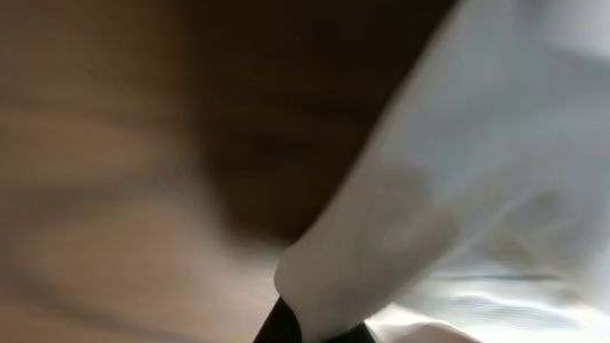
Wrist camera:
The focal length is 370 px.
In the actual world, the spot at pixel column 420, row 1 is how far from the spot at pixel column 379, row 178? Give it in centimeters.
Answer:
~4.3 centimetres
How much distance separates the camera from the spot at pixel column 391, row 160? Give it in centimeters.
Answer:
~9.6 centimetres
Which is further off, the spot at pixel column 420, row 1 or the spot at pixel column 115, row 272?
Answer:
The spot at pixel column 115, row 272
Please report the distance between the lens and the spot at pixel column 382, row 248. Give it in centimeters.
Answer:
~10.2 centimetres
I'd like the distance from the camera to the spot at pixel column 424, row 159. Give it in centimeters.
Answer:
~9.7 centimetres
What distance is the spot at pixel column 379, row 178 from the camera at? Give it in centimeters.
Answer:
~9.7 centimetres
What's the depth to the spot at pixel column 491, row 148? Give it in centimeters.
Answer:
~9.5 centimetres
